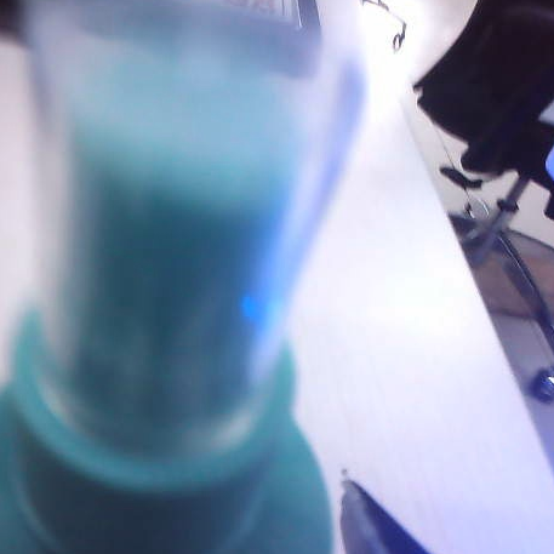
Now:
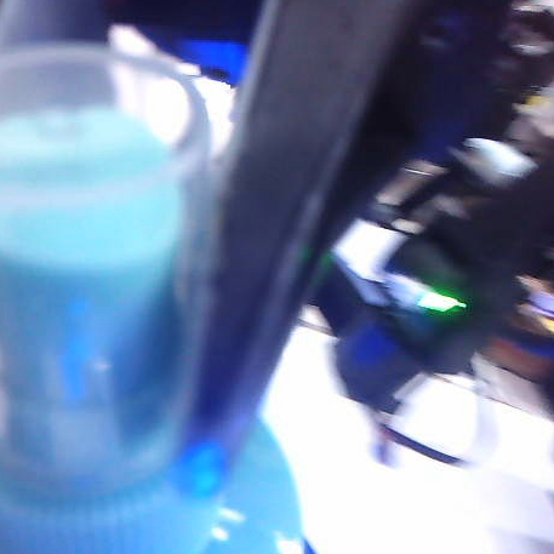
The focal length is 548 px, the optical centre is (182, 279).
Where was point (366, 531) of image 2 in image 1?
out of view
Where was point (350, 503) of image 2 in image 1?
out of view
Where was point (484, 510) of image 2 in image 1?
out of view
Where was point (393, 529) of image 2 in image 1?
out of view
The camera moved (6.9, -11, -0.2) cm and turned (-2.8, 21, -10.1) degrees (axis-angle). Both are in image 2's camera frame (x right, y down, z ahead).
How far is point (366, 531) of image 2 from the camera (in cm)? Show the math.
In image 1: out of view, so can't triangulate
Depth ≈ 33.8 cm
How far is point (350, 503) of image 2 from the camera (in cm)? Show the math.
In image 1: out of view, so can't triangulate
Depth ≈ 34.7 cm
